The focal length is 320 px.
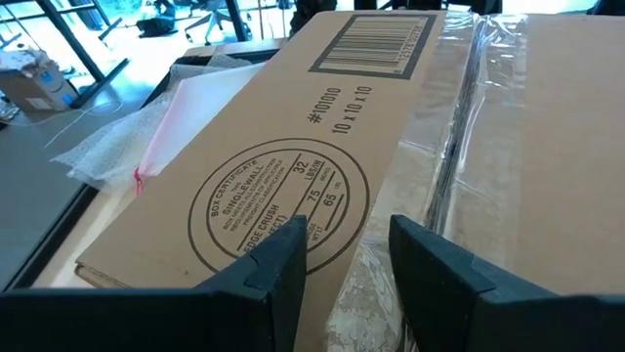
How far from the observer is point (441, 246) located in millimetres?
81

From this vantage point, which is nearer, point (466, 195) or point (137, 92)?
point (466, 195)

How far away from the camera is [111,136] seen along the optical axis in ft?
2.012

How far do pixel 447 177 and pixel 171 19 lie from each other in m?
3.764

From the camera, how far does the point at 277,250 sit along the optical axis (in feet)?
0.255

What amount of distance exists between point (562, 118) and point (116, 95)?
2952mm

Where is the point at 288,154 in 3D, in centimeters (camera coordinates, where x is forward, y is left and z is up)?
(15.8, 1.3, 1.2)

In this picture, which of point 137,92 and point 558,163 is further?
point 137,92

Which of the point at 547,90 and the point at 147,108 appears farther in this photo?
the point at 147,108

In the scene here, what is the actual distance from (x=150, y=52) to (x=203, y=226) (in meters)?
3.431

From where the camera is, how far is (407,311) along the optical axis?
8.4cm

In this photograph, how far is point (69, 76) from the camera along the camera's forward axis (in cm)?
266.2

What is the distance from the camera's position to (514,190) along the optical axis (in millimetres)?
142

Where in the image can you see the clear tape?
[459, 147]

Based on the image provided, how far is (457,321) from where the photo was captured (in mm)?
62

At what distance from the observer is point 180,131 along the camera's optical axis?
0.633 meters

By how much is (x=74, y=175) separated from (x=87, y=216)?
0.087 metres

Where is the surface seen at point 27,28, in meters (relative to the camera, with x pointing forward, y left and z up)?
(2.645, 2.428, 1.264)
